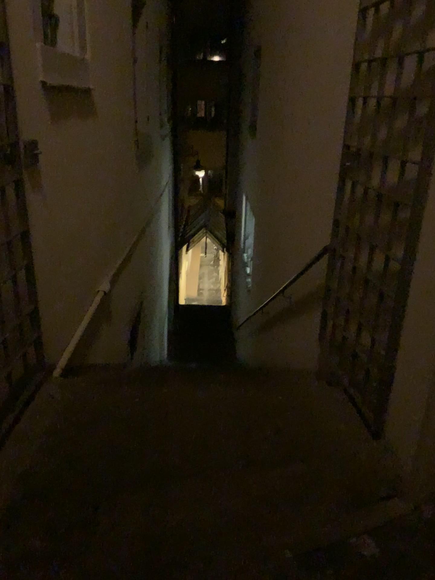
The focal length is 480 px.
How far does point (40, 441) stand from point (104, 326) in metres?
2.10

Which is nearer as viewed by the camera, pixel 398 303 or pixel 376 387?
pixel 398 303

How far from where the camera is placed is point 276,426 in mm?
2137

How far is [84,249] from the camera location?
3.33 metres

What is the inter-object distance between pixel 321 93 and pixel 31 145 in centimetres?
231

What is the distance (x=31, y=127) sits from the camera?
2145 mm

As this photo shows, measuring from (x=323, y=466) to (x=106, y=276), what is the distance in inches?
106

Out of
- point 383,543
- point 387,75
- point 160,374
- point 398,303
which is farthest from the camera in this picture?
point 160,374

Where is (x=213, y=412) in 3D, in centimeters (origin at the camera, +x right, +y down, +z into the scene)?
(-2, 59, 222)

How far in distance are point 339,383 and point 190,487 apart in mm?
1113

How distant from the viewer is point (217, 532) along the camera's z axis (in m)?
1.61

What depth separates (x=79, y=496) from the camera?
1.73 metres

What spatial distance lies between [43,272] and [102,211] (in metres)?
1.37

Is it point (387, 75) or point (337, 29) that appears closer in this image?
point (387, 75)

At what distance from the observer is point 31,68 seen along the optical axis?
2.09m

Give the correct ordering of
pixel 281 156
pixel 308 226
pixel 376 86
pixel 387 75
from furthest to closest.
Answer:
pixel 281 156 → pixel 308 226 → pixel 376 86 → pixel 387 75

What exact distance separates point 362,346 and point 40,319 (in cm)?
166

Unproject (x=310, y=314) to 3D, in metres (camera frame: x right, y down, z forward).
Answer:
(0.80, 0.27, 4.09)

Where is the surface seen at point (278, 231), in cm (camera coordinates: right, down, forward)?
(58, -49, 452)

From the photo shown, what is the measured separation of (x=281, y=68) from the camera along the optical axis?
466 cm

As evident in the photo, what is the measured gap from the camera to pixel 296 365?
4133 mm

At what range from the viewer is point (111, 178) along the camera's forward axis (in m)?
4.04

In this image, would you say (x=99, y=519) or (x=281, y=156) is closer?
(x=99, y=519)
